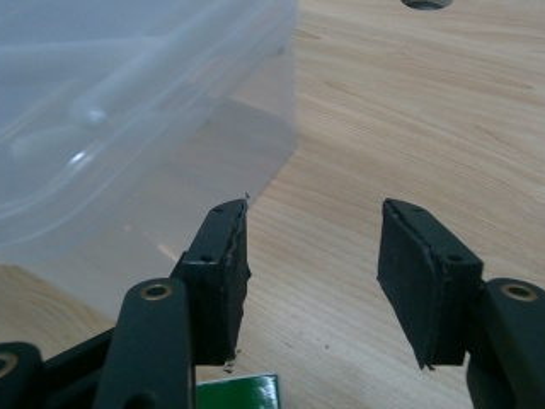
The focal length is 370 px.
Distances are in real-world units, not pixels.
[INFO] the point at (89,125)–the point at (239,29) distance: 7.3 centimeters.
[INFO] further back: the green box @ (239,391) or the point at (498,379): The green box @ (239,391).
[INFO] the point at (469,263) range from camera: 7.0 centimeters.
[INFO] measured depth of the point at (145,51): 13.3 centimeters.
